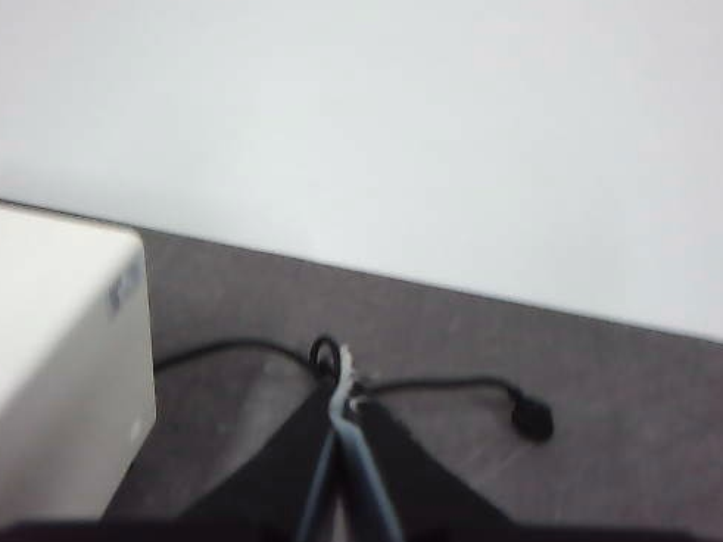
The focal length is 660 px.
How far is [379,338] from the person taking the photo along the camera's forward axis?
0.679 m

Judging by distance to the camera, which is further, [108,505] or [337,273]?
[337,273]

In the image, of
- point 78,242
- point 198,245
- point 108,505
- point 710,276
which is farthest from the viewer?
point 198,245

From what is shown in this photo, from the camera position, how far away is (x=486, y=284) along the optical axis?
29.95 inches

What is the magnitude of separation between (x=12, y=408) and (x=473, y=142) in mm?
489

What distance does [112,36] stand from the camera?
66.2 centimetres

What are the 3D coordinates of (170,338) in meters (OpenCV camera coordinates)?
(-0.185, 0.065, 0.637)

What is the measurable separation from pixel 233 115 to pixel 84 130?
0.180m

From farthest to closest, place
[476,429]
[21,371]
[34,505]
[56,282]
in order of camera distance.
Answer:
[476,429], [56,282], [34,505], [21,371]

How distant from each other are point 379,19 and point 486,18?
0.096m

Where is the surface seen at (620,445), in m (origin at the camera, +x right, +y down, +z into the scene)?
(0.230, 0.155, 0.600)

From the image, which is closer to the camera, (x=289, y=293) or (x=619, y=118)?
(x=619, y=118)

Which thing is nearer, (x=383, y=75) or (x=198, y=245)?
(x=383, y=75)

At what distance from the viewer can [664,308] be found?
0.736 m

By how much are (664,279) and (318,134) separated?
0.395 metres

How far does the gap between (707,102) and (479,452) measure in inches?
14.58

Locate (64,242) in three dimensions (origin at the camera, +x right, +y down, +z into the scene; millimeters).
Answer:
(-180, -17, 397)

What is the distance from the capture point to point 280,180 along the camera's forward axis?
0.728m

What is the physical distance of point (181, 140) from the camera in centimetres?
72.0

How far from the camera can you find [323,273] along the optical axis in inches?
30.00

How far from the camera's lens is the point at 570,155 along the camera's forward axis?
651mm

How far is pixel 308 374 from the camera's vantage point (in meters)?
0.623

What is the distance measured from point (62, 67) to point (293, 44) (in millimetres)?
256
